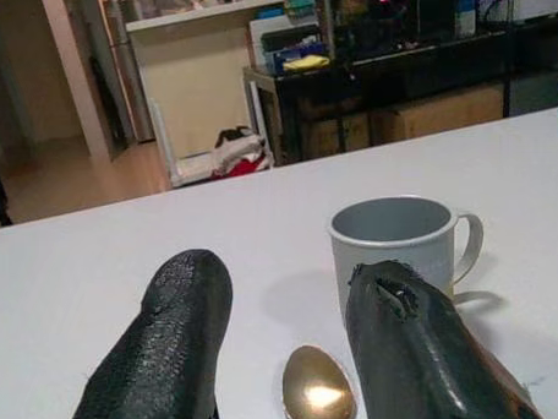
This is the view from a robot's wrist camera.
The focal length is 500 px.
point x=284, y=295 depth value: 406 millimetres.
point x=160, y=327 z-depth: 68 millimetres.
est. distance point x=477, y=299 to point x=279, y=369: 157 millimetres.
